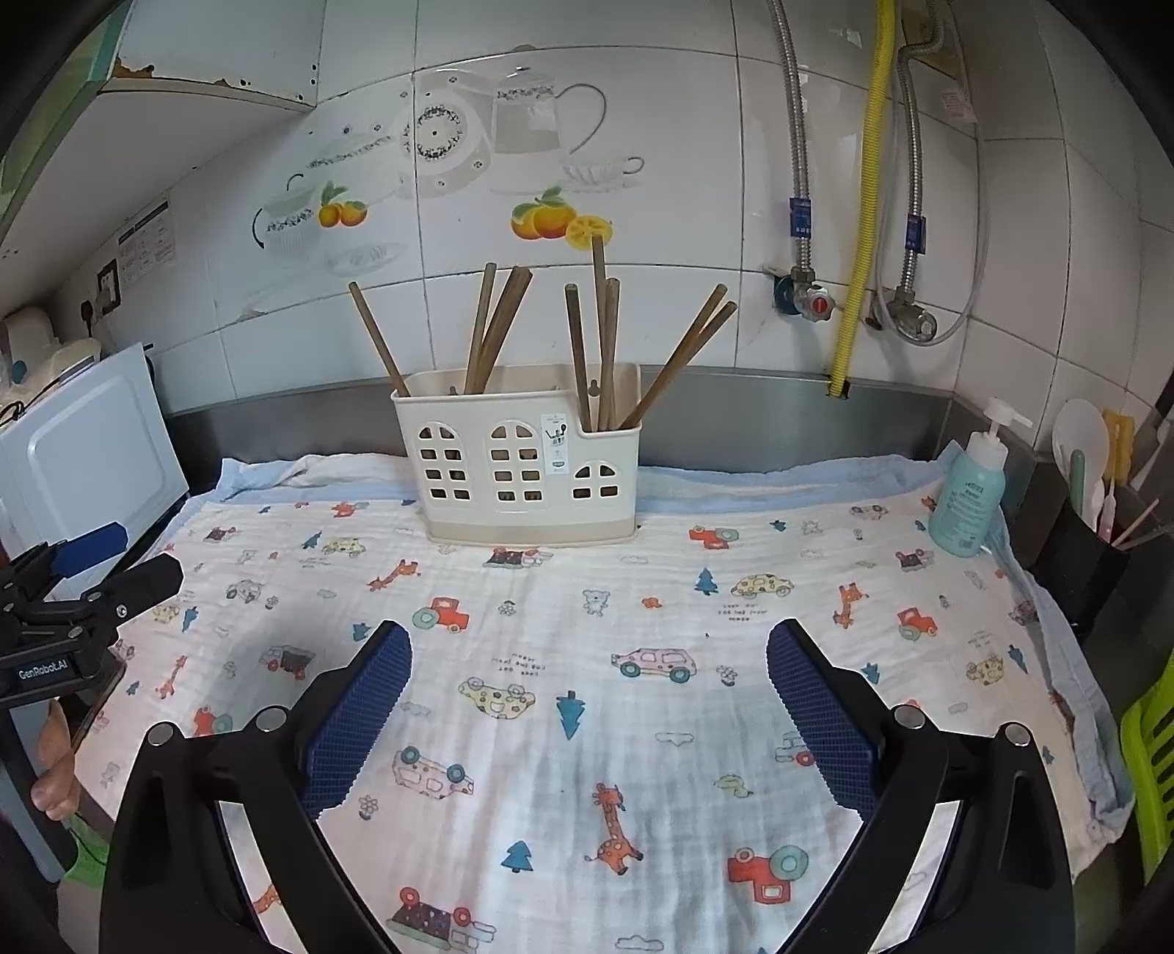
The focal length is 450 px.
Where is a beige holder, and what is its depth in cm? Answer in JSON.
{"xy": [507, 468], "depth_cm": 35.0}
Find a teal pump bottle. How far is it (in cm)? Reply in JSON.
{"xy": [972, 492], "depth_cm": 31.7}
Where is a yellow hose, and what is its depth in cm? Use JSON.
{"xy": [870, 230], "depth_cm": 32.5}
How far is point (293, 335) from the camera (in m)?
0.45
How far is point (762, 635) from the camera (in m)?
0.30
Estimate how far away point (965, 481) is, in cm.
32.4
